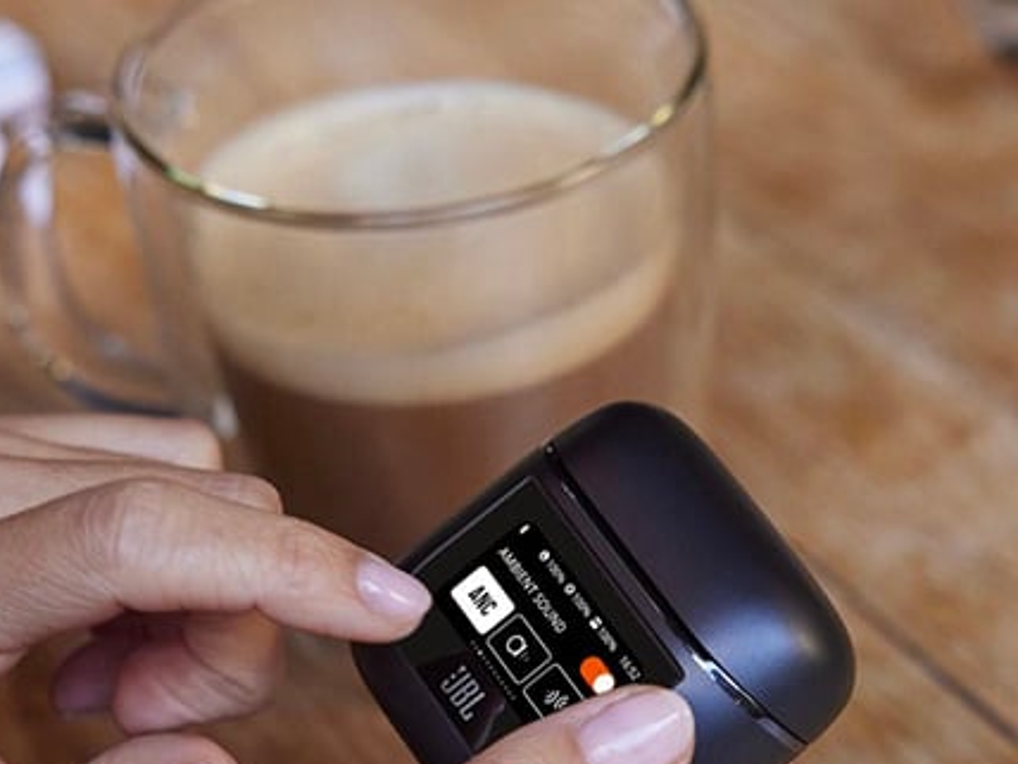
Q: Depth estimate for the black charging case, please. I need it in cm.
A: 42.3 cm
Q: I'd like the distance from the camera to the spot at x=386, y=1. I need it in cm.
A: 57.8 cm
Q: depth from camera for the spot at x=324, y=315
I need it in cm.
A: 50.4 cm
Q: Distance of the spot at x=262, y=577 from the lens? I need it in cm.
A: 42.1 cm
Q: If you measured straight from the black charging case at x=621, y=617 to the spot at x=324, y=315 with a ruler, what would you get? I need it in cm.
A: 10.0 cm
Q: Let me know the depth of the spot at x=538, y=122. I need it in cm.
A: 53.2 cm
